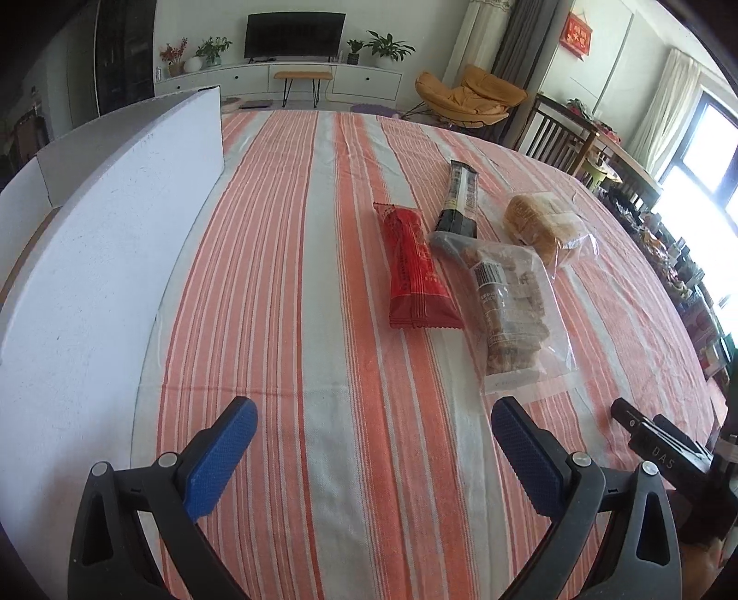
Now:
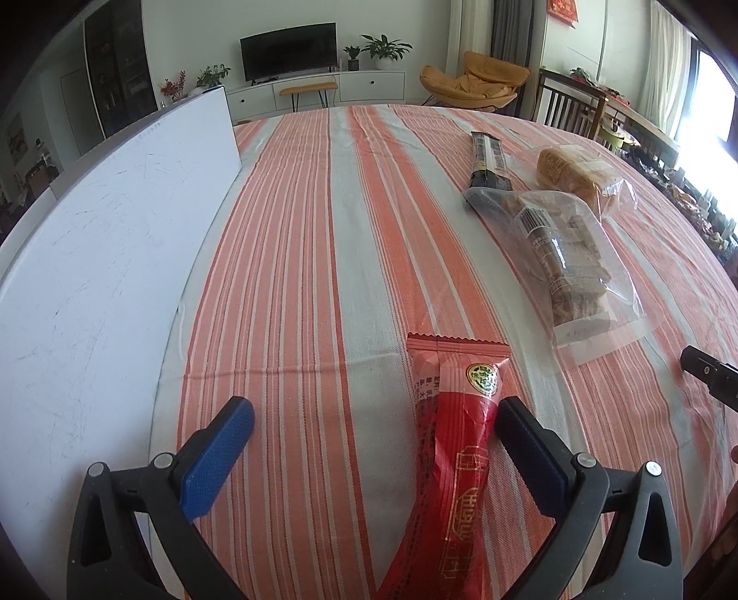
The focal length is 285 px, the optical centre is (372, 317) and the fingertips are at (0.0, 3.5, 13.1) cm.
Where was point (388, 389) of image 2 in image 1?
[336, 417]
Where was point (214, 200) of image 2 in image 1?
[195, 203]
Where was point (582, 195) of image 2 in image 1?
[541, 249]
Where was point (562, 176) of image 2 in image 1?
[528, 225]
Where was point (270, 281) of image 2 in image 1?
[242, 302]
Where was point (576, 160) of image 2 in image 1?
[545, 212]
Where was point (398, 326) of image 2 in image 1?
[349, 362]
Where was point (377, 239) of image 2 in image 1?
[342, 272]
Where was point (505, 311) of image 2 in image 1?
[444, 357]
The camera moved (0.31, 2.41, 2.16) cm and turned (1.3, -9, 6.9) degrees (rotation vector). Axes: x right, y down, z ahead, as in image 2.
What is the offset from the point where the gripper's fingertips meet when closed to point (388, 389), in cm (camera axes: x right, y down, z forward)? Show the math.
In image 1: (336, 417)
Lens distortion: too large to triangulate
Depth by eye ≈ 11.8 cm
Right of the camera = (x - centre x) × depth / focal length = (388 - 372) × 11.8 / 285 = 0.7 cm
Down from the camera = (y - centre y) × depth / focal length = (389 - 317) × 11.8 / 285 = 3.0 cm
Offset = (right, down, depth) - fingertips = (0.7, 3.0, 11.8) - (0.0, 3.5, 13.1) = (0.7, -0.5, -1.3) cm
Between the fingers? yes
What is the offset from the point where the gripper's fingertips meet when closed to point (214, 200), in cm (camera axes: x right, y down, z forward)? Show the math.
In image 1: (195, 203)
Lens distortion: too large to triangulate
Depth by eye ≈ 19.5 cm
Right of the camera ≈ -13.2 cm
Down from the camera ≈ -9.7 cm
Offset = (right, down, depth) - fingertips = (-13.2, -9.7, 19.5) - (0.0, 3.5, 13.1) = (-13.2, -13.2, 6.4) cm
Between the fingers? no
